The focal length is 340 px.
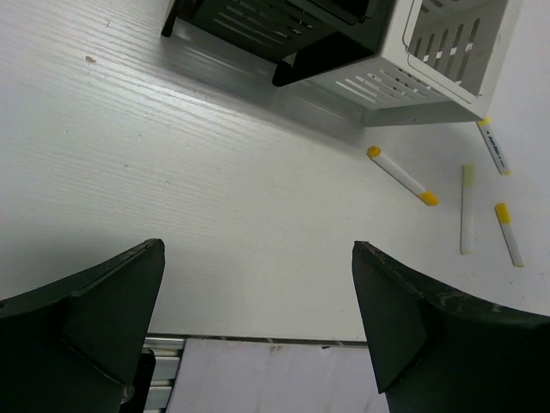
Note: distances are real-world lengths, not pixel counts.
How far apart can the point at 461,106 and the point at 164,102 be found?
225mm

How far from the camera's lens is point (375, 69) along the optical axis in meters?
0.22

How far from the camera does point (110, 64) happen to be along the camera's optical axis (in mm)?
249

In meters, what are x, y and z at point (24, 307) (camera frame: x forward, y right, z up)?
(0.074, -0.054, -0.022)

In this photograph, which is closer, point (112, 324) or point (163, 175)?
point (112, 324)

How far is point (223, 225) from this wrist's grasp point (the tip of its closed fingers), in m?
0.16

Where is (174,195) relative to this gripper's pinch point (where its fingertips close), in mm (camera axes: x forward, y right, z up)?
(136, -74, 29)

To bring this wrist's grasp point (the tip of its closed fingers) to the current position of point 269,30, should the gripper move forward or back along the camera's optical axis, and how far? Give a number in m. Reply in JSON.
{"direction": "forward", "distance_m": 0.076}

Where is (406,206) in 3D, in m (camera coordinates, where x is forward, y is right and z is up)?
(0.400, 0.164, 0.003)

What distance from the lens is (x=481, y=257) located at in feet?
1.57

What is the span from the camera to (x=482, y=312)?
70 millimetres

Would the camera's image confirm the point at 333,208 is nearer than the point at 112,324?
No

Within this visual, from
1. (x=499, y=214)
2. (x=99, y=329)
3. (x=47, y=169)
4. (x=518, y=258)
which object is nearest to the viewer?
(x=99, y=329)

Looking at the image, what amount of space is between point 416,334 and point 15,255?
27.6cm

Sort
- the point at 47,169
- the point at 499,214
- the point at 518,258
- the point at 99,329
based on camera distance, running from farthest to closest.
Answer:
1. the point at 518,258
2. the point at 499,214
3. the point at 47,169
4. the point at 99,329

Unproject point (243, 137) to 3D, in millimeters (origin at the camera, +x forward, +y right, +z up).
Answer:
(301, -22, 65)

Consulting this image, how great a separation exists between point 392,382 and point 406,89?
0.21 meters

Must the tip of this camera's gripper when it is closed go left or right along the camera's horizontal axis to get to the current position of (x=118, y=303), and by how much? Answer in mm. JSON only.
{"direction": "left", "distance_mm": 42}

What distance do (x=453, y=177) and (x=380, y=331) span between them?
14.92 inches

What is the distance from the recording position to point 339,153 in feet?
1.14

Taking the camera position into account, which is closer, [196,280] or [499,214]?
[196,280]

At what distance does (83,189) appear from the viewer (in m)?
0.26

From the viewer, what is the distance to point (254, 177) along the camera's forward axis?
31.3 centimetres

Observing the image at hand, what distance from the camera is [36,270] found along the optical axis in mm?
253

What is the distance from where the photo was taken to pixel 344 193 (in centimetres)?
35.8

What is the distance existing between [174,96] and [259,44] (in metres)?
0.08
